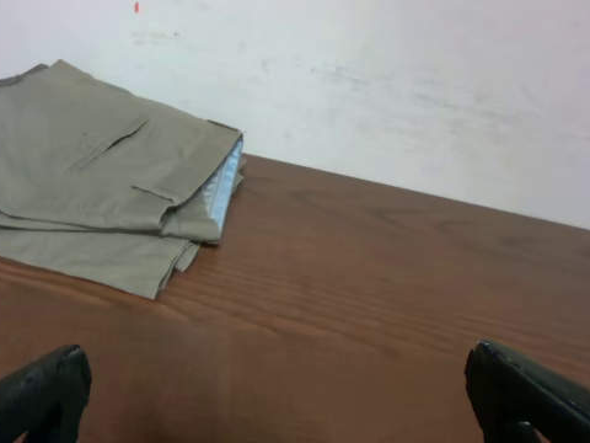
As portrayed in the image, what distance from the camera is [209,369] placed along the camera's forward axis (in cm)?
27.9

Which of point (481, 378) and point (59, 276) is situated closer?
point (481, 378)

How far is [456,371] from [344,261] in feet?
0.490

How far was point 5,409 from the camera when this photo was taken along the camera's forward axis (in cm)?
6.6

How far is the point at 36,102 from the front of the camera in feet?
1.550

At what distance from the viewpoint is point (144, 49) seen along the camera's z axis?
1.726ft

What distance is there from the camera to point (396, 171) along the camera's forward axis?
62.2 cm

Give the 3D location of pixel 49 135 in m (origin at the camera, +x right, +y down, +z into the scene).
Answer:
(-0.281, -0.098, 0.444)

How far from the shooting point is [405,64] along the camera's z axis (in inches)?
21.24

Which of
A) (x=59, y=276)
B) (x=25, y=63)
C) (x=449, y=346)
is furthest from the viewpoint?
(x=25, y=63)

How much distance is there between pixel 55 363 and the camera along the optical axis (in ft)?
0.263

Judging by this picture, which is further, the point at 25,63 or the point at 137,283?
the point at 25,63

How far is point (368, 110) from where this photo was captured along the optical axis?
1.876 feet

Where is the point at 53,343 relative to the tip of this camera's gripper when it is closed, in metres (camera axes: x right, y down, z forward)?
(-0.160, 0.050, 0.169)

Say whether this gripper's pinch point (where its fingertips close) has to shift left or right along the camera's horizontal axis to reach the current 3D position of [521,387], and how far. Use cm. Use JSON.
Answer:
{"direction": "right", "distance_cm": 4.7}

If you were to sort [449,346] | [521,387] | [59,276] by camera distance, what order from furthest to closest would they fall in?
[449,346] > [59,276] > [521,387]

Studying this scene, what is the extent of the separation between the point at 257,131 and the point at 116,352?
39.3cm

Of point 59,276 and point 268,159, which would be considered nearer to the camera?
point 59,276

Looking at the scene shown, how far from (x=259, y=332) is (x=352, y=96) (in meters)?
0.374

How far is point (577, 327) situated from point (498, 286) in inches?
3.34

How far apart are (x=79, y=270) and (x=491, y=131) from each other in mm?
561

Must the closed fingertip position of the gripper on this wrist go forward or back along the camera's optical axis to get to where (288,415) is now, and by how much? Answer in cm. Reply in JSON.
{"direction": "forward", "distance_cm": 17.1}

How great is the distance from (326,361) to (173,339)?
11.8 cm

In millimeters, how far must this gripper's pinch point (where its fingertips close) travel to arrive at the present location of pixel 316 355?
231

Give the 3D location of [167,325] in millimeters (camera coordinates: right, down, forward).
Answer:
(-98, 80, 302)

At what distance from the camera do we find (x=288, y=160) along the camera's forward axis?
2.005ft

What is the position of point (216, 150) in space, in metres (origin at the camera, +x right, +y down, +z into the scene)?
(-0.093, -0.084, 0.470)
